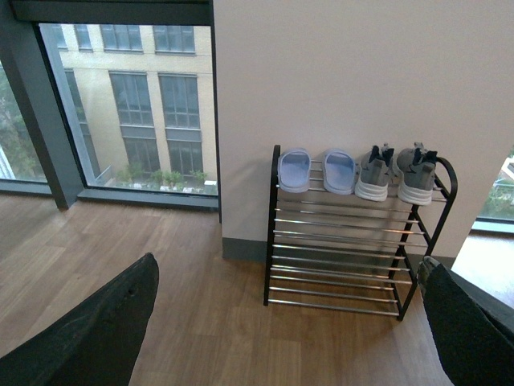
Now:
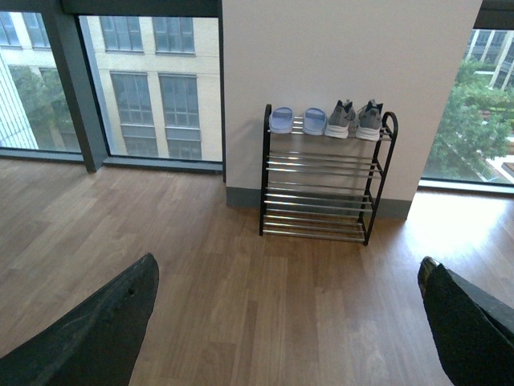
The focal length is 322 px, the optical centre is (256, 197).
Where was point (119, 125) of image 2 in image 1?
[118, 125]
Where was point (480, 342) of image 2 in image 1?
on the gripper
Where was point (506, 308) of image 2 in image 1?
on the gripper
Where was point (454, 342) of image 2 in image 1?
on the gripper
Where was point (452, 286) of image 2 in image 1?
on the gripper
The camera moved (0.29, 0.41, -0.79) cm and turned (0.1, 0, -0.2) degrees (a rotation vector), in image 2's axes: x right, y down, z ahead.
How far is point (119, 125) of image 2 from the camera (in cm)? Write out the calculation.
Match in image 1: (118, 125)
Lens distortion: small
With the camera's turn undone = (118, 125) rotated by (-0.1, 0, 0.2) degrees = (118, 125)
Disparity in x = 118 - 119 = -1 px, too small to triangulate
Depth by eye: about 188.0 cm
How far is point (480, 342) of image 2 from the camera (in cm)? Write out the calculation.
Match in image 1: it moves with the camera, so can't triangulate
Depth by eye: about 7.5 cm
